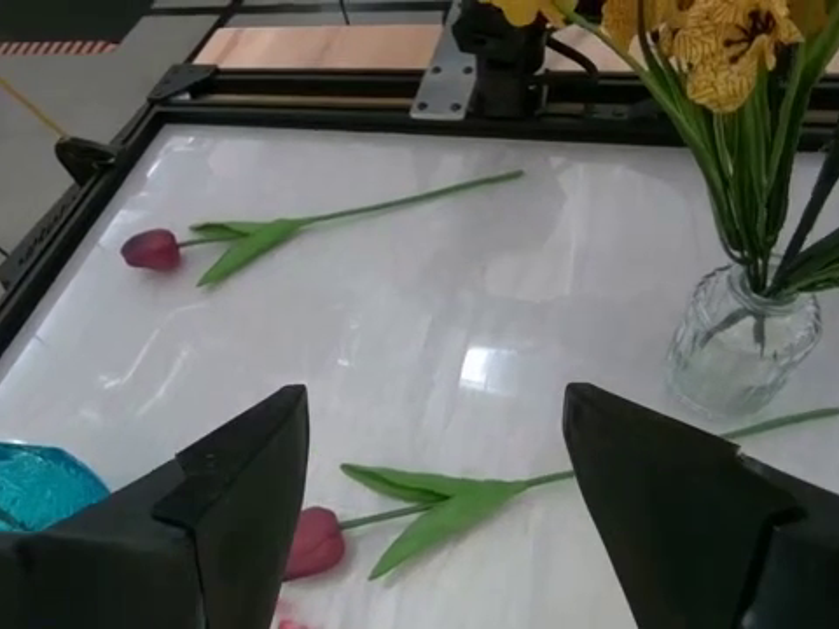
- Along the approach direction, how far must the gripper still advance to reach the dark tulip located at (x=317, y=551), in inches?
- About 6.1 inches.
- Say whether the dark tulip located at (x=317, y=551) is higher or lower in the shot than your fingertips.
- Lower.
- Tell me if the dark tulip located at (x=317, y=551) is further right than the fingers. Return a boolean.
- False
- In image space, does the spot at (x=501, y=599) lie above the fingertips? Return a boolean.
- False.
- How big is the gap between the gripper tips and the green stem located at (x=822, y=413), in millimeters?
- About 327 millimeters.
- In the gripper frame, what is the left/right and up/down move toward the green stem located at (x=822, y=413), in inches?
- Right: 9.6 inches; down: 4.2 inches.
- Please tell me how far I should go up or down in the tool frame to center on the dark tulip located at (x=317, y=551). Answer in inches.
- Down: 6.8 inches.
